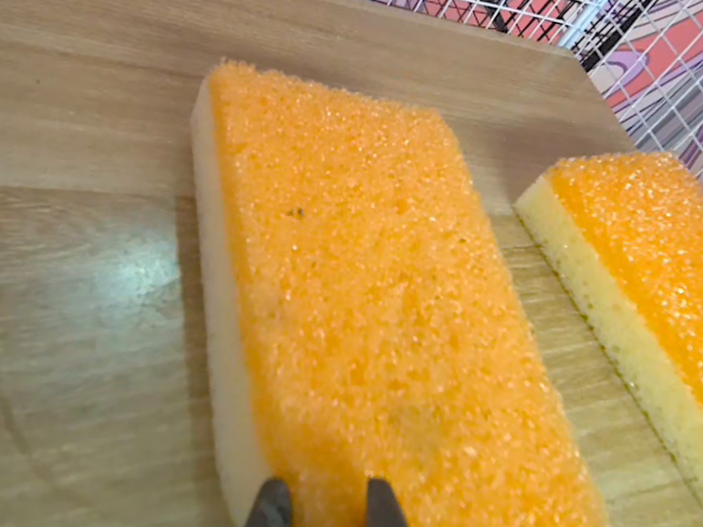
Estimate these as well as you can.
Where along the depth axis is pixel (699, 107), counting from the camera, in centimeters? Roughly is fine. Somewhere near 68 cm.
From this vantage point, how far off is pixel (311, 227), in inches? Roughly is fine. The camera is 5 in from pixel (311, 227).
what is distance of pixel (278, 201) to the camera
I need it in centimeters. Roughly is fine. 12 cm.
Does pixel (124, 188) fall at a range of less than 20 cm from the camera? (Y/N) Y
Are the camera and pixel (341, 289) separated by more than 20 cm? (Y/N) N
